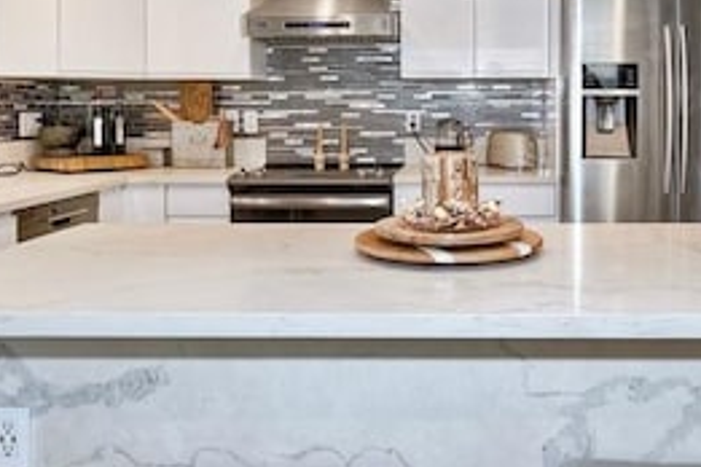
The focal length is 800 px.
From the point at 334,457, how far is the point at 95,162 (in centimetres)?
290

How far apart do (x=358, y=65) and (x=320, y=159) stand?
0.56m

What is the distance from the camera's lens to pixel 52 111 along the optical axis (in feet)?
14.5

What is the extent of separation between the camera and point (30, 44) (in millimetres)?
3839

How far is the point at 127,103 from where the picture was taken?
14.6 feet

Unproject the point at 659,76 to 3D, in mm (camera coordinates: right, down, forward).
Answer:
(1282, -647, 3128)

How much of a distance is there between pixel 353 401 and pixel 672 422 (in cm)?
59

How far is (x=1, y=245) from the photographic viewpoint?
122 inches

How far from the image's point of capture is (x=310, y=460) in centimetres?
156

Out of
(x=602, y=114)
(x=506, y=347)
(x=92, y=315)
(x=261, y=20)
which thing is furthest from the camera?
(x=261, y=20)

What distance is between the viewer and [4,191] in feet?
10.8

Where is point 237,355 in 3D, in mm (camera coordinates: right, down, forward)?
(-193, 212, 1547)

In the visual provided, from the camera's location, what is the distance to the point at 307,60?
14.1 feet

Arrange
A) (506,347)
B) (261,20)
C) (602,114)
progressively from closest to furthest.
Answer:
(506,347)
(602,114)
(261,20)

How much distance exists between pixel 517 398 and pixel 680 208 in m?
2.02

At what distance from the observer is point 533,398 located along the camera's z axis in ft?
4.93

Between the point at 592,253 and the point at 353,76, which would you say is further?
the point at 353,76

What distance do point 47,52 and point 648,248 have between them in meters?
3.11

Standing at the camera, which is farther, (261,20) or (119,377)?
(261,20)

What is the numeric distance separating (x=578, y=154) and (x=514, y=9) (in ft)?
2.92

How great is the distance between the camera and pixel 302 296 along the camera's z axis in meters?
1.31

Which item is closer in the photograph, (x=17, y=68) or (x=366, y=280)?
(x=366, y=280)

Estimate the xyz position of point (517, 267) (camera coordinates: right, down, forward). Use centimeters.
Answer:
(32, 6, 150)
